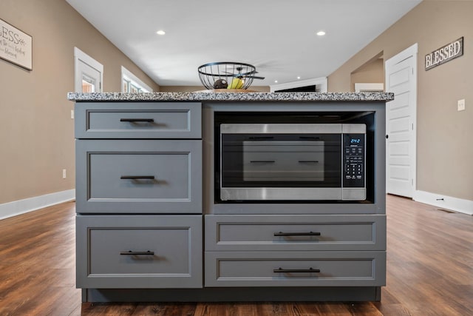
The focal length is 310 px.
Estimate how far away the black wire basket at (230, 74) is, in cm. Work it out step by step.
Edges: (198, 77), (264, 77)
Actual size: about 36.3 cm
Size in pixels = 264 - 198 = 66 px
Depth = focal length * actual size / size in pixels = 310 * 36.3 / 66 = 170.5 cm
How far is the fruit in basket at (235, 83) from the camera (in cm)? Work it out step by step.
Edges: (228, 84), (243, 84)
Actual size: about 8.6 cm
Size in pixels = 243 - 228 = 15 px
Depth = focal length * actual size / size in pixels = 310 * 8.6 / 15 = 177.7 cm
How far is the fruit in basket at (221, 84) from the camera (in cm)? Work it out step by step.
Edges: (213, 84), (228, 84)
Actual size: about 7.8 cm
Size in pixels = 228 - 213 = 15 px
Depth = focal length * actual size / size in pixels = 310 * 7.8 / 15 = 161.2 cm
